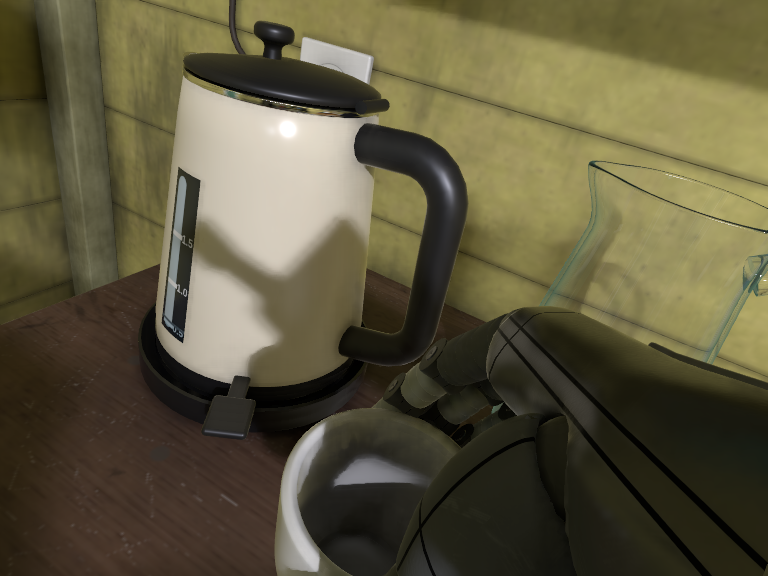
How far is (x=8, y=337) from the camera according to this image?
13.79 inches

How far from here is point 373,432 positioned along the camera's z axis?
0.528 feet

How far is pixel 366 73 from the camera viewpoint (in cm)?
46.8

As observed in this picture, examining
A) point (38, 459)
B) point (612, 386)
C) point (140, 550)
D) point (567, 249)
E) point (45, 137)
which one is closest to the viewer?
point (612, 386)

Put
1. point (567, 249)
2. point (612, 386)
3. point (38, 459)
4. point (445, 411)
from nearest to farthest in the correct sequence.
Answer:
point (612, 386) < point (445, 411) < point (38, 459) < point (567, 249)

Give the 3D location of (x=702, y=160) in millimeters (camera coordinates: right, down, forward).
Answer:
(253, -101, 375)

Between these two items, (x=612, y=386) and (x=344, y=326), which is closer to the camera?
(x=612, y=386)

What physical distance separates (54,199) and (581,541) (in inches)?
33.59

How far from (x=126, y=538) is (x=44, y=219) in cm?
64.2

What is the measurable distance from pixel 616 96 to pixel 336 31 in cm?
27.4

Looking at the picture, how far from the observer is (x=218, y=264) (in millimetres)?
280

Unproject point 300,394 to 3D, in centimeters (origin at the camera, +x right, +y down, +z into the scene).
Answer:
(-5.9, 7.5, 33.4)

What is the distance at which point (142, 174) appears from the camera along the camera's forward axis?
0.690 metres

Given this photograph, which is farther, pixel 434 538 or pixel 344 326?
pixel 344 326

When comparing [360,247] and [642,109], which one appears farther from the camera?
[642,109]

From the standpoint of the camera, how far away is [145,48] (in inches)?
23.58

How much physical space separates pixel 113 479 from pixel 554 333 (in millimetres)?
283

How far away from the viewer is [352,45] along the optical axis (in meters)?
0.473

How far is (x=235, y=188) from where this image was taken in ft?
0.854

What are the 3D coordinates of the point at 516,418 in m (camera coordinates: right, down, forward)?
(0.022, 0.022, 0.079)

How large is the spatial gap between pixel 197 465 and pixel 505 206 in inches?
13.60

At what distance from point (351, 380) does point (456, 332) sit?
163 mm

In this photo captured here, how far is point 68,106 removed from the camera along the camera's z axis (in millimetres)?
633
